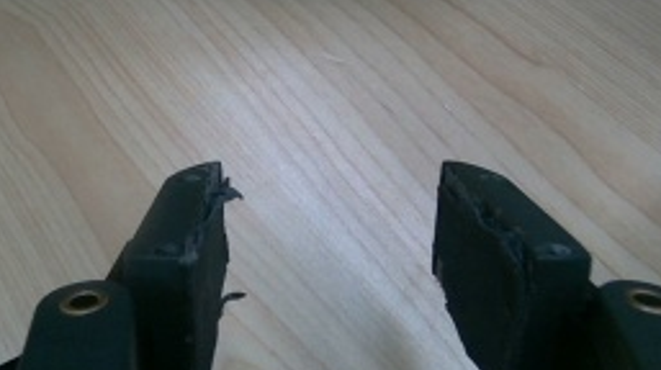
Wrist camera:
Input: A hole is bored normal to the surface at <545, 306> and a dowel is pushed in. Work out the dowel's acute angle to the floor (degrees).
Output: ~45°
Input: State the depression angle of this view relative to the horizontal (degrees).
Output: ~64°
